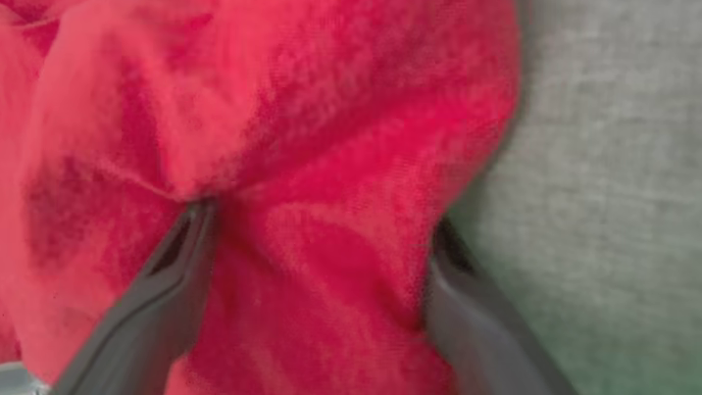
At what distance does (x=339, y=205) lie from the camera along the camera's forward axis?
92 millimetres

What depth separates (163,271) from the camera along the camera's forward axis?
0.265ft

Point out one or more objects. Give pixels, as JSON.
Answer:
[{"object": "red garment", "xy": [232, 64]}]

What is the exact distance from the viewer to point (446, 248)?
0.087 m

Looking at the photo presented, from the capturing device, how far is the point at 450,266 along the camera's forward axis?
3.28 inches

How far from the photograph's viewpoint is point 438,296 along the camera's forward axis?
8.2 centimetres

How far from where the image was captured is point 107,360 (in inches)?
2.55
